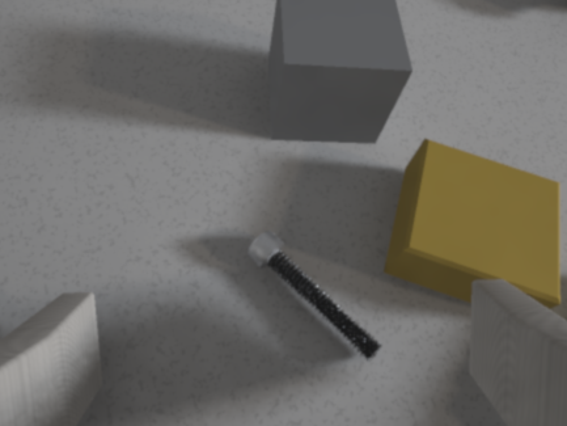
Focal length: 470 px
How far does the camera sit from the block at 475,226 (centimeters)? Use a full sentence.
The camera sees the block at 475,226 at a depth of 12.5 centimeters.
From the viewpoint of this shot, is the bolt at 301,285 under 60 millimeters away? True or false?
false
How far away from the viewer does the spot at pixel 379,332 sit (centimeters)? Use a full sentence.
The depth of the spot at pixel 379,332 is 12.9 centimeters.
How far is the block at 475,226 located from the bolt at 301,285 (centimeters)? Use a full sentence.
distance from the block at 475,226 to the bolt at 301,285 is roughly 4.8 centimeters
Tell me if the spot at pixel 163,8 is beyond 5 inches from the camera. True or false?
true
